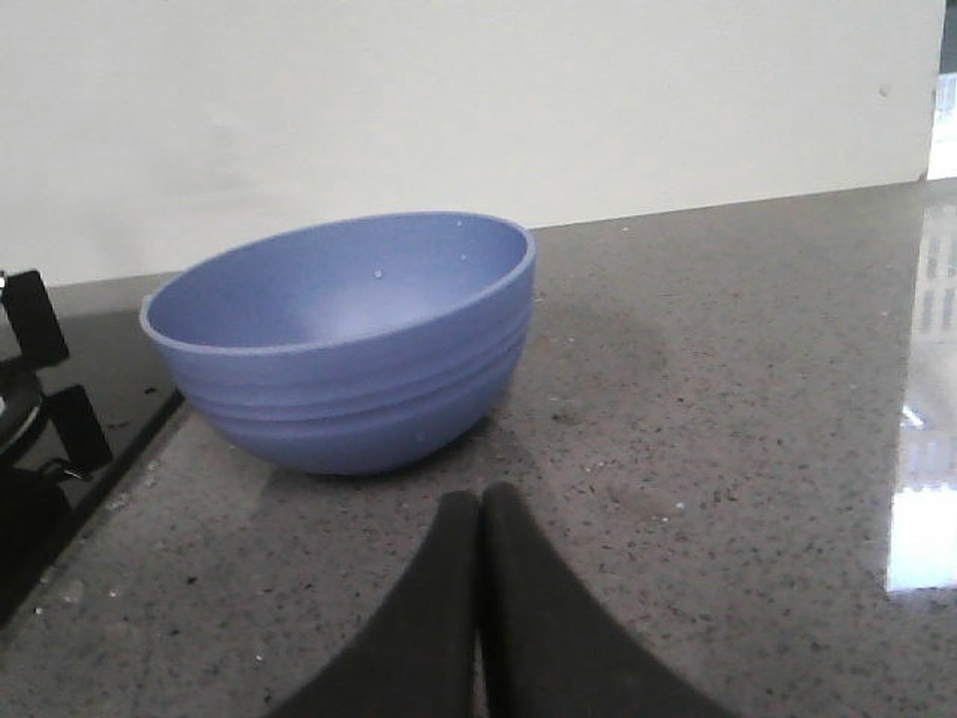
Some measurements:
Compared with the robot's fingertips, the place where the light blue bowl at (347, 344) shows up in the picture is higher.
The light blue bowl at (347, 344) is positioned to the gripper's left.
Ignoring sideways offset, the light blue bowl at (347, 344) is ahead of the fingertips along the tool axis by 102mm.
